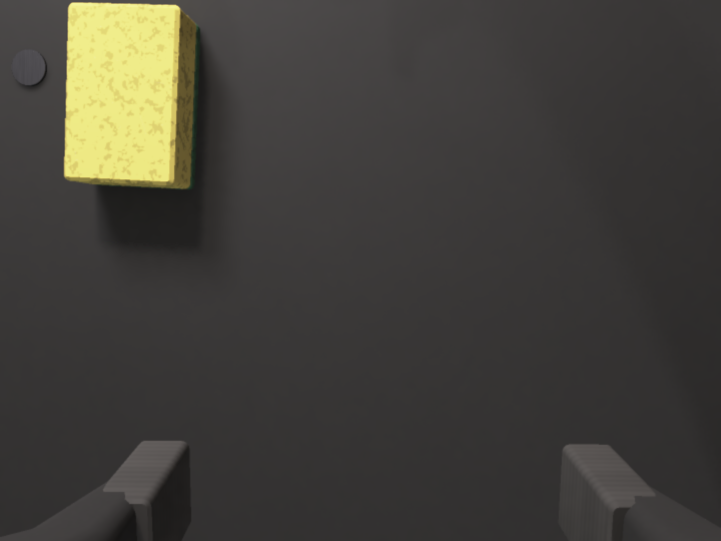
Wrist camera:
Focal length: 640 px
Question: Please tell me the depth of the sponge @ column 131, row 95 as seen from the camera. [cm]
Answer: 33.1 centimetres.

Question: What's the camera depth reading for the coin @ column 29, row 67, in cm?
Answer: 36.8 centimetres.

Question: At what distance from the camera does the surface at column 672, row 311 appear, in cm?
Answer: 34.7 centimetres.

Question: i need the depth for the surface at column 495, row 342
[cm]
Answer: 35.6 centimetres.

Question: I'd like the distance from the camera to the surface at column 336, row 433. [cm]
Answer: 36.7 centimetres.

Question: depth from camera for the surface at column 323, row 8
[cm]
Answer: 35.4 centimetres.

